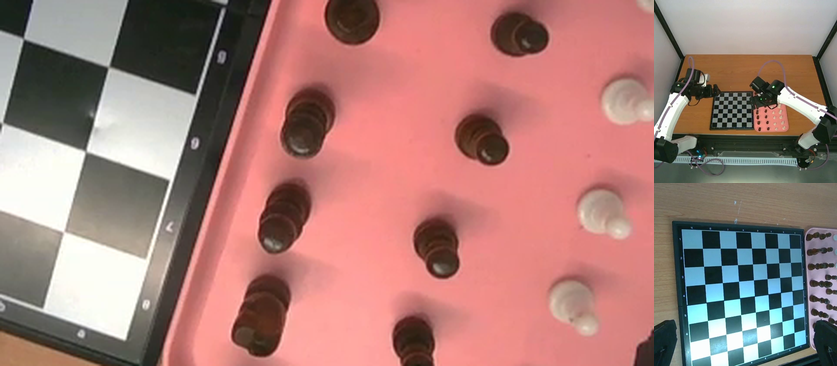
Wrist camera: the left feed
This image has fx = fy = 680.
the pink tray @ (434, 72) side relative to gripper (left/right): right
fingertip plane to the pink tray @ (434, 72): 15 centimetres
